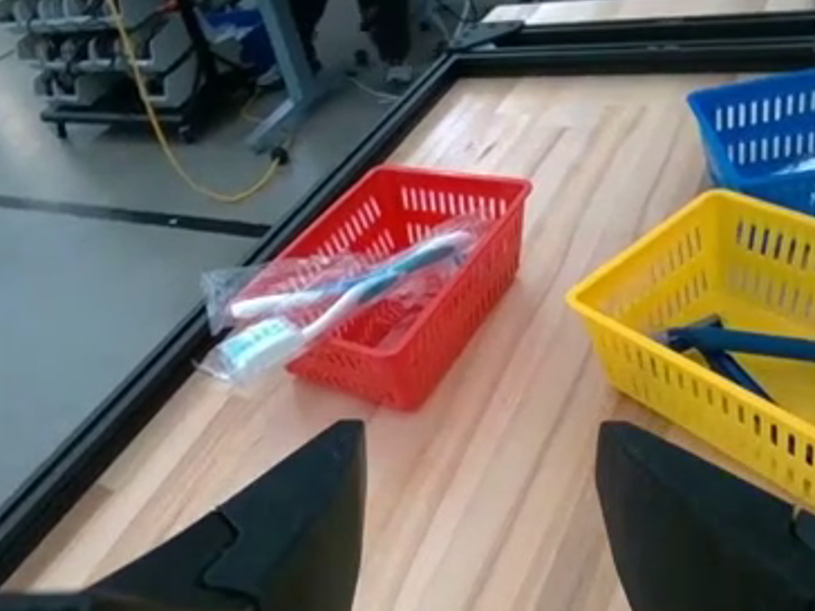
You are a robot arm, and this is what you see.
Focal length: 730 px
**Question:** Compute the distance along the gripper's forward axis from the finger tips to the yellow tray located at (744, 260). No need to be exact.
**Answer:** Approx. 26 cm.

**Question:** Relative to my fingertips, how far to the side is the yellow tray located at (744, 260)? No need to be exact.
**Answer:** Right: 15 cm.

